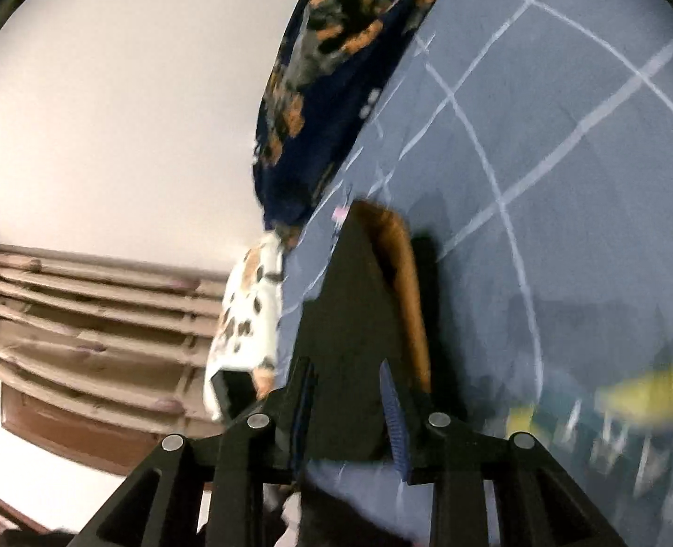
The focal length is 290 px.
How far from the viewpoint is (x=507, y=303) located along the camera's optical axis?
0.138m

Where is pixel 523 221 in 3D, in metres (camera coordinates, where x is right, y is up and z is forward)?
(0.103, 0.030, 0.134)

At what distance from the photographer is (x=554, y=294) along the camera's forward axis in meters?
0.110

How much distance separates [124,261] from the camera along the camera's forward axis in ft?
3.571

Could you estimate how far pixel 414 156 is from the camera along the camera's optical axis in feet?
0.833

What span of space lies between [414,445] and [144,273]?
1.362m

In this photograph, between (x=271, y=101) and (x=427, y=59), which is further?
(x=271, y=101)

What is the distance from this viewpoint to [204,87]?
491 millimetres

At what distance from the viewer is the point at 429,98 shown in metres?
0.232

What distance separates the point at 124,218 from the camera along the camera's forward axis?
33.07 inches

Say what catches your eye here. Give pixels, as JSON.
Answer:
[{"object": "pants", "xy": [345, 325]}]

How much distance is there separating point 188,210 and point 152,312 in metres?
0.508

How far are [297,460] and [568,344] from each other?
122 millimetres

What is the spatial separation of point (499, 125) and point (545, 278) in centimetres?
10.8

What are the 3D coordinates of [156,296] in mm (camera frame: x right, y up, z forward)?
(-778, -88, 1069)

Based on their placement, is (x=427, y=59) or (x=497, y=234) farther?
(x=427, y=59)

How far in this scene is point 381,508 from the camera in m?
0.192

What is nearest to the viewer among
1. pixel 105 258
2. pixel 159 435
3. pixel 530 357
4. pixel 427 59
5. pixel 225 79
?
pixel 530 357
